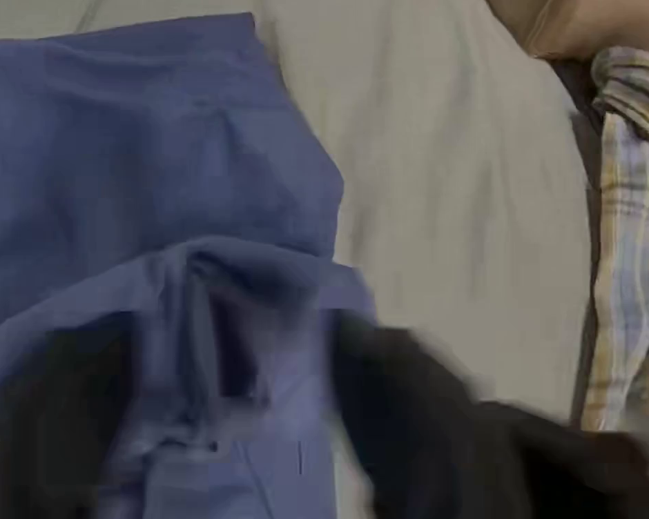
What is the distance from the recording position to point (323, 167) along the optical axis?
20.4cm

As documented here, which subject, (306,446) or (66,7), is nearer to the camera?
(306,446)

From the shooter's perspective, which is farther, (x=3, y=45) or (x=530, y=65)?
(x=530, y=65)

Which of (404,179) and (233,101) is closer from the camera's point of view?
(233,101)

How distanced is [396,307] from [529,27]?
283 mm

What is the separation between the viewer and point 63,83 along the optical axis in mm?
169

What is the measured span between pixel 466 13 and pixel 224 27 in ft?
0.732

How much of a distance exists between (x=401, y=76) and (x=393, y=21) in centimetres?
6.0

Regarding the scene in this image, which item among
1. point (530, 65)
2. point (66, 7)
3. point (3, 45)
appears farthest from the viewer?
point (530, 65)

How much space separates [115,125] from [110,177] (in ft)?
0.096

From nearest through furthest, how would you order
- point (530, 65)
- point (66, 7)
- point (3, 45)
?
point (3, 45) < point (66, 7) < point (530, 65)

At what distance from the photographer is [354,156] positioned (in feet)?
0.708

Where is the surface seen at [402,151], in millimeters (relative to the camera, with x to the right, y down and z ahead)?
(48, -61, 224)

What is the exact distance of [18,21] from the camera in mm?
192

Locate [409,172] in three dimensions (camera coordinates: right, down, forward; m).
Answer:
(0.050, -0.048, 0.221)

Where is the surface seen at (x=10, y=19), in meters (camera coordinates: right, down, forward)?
(-0.240, -0.176, 0.190)

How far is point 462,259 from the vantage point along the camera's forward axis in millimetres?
212

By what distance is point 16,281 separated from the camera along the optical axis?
0.157 m

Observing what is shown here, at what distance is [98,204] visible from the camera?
0.570 ft

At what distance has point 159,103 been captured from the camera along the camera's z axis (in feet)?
0.601

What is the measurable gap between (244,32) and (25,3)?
19.9 centimetres

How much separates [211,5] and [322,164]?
0.155 meters

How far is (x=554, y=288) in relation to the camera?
0.222m
